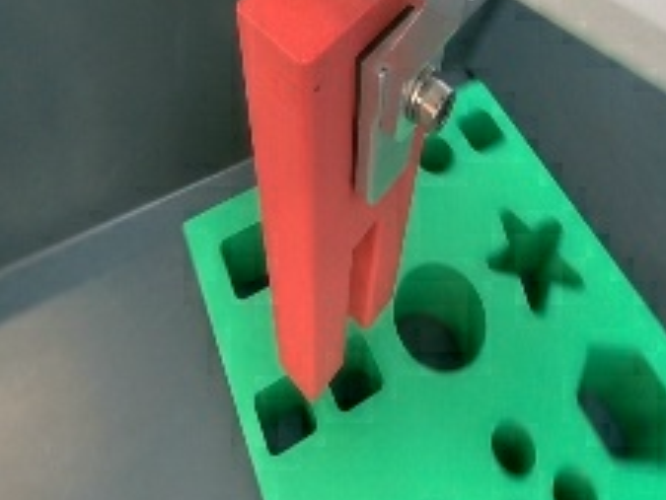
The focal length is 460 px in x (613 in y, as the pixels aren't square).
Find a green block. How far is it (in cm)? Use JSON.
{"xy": [519, 412], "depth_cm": 24.3}
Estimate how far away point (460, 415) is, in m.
0.242
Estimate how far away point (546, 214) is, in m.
0.297
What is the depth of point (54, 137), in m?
0.303
